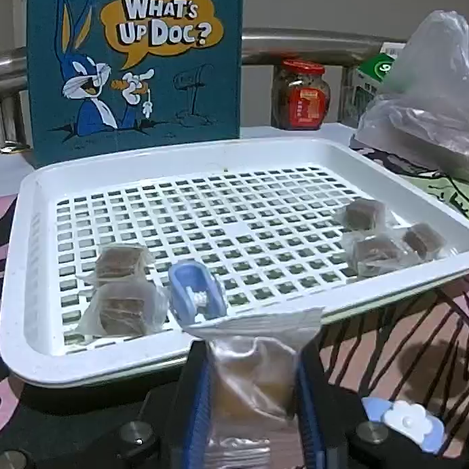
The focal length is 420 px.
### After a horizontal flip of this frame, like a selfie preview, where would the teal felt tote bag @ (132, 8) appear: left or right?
Right.

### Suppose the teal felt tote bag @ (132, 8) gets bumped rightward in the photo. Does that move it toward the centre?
Yes.

